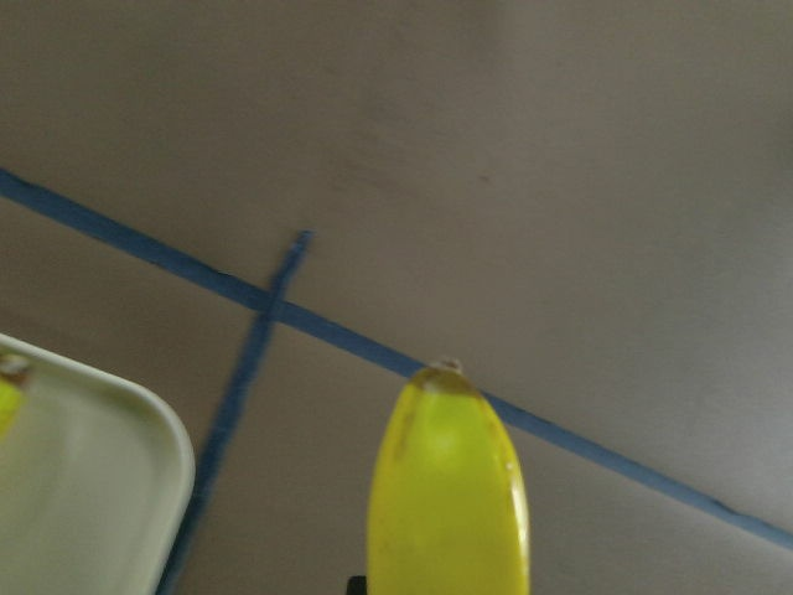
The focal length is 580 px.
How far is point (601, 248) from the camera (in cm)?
33.2
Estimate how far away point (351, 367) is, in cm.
26.6
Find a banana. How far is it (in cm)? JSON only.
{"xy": [447, 523], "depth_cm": 13.7}
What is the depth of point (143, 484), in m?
0.22
